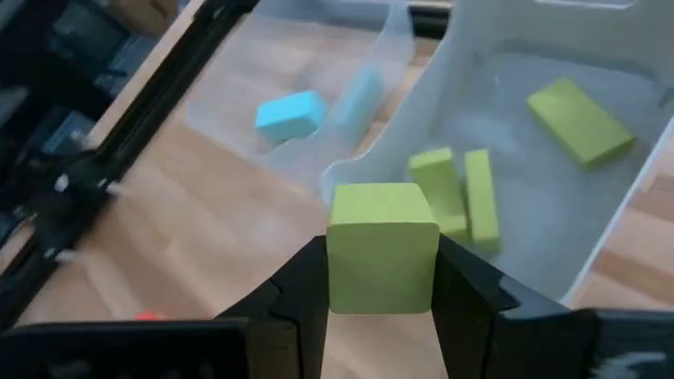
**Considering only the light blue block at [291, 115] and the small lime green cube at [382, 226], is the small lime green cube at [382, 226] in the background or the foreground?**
The foreground

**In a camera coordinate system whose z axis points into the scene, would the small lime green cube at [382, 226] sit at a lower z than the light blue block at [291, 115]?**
Yes

